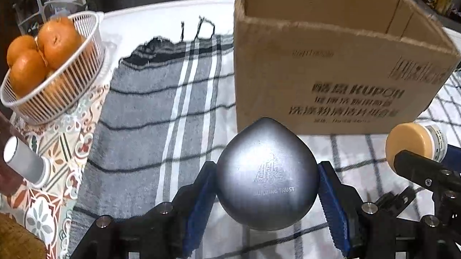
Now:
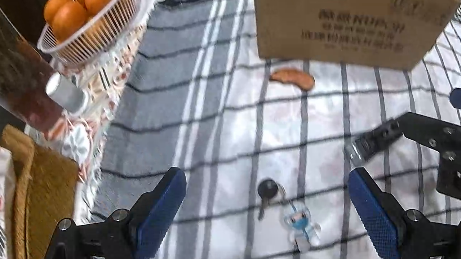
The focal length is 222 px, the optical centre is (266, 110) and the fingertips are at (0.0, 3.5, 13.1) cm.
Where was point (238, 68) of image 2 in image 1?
[215, 149]
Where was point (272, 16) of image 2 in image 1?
[257, 91]
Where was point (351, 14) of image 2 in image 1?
[350, 85]
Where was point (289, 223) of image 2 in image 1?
out of view
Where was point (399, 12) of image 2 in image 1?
[400, 77]
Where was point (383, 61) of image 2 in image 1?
[375, 128]
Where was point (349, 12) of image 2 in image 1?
[348, 82]
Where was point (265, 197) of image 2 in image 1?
out of view
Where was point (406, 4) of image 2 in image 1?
[410, 68]
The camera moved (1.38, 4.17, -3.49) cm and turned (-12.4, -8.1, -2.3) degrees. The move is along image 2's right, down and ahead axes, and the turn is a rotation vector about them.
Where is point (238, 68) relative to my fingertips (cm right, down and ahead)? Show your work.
Match in image 1: (215, 149)
Lens distortion: small
Corrected for the turn = (215, 149) rotated by (12.4, 8.1, 2.3) degrees = (247, 99)
Disparity in y = 99 - 68 = 31 px
Pixels from centre = 99 - 110 = -11 px
Depth = (focal length * move down - pixels from centre * move ahead) / disparity = (222 * 4.17 - (-11) * (-3.49)) / 31 = (925.74 - 38.39) / 31 = 887.35 / 31 = 28.6 cm
Right of the camera = (x - centre x) * depth / focal length = (238 - 266) * 28.6 / 222 = -3.6 cm
Down from the camera = (y - centre y) * depth / focal length = (68 - 110) * 28.6 / 222 = -5.4 cm
Offset = (right, down, depth) - fingertips = (-3.6, -5.4, 28.6) - (0.0, 3.5, 13.1) = (-3.6, -8.9, 15.5) cm
Would closing now pinch that exact spot? no
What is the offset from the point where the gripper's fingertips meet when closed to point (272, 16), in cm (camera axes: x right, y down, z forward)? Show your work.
Match in image 1: (257, 91)
Lens distortion: too large to triangulate
Depth ≈ 21.9 cm
Right of the camera ≈ 0.6 cm
Down from the camera ≈ -9.9 cm
Offset = (right, down, depth) - fingertips = (0.6, -9.9, 21.9) - (0.0, 3.5, 13.1) = (0.6, -13.4, 8.8) cm
Would closing now pinch that exact spot? no
